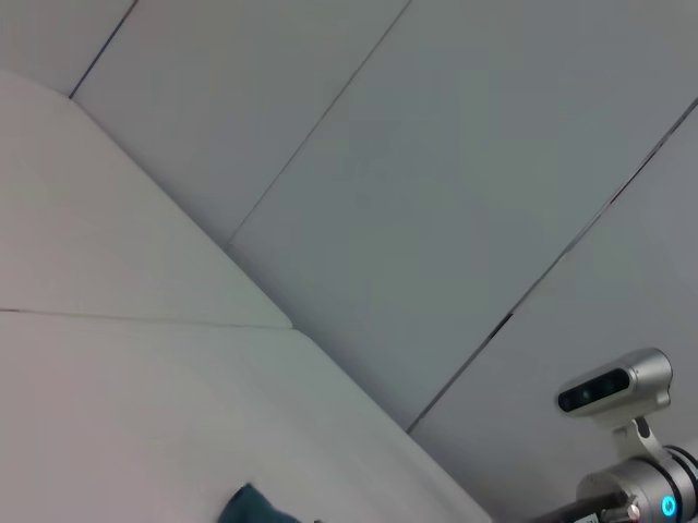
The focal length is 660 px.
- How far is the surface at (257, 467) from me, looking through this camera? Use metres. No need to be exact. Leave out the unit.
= 0.53
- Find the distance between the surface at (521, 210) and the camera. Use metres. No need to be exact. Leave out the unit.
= 0.84
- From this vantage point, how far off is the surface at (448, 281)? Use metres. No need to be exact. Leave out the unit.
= 0.87
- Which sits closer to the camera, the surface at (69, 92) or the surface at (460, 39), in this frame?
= surface at (460, 39)
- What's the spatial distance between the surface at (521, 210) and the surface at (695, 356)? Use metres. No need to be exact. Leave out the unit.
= 0.26
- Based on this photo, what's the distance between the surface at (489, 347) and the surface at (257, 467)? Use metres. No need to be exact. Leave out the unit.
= 0.41
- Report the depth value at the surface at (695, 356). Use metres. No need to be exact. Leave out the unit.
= 0.77
